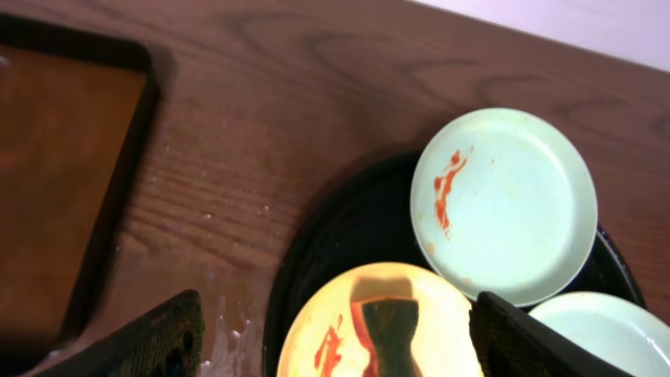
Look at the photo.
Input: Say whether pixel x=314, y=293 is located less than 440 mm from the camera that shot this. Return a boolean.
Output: True
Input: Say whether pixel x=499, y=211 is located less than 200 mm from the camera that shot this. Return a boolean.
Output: False
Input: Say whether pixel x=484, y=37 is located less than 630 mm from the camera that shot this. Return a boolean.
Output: True
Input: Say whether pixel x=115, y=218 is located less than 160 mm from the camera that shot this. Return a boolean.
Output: False
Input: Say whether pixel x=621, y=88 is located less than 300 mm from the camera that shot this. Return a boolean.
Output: False
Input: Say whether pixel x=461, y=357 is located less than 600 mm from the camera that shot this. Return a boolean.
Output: True
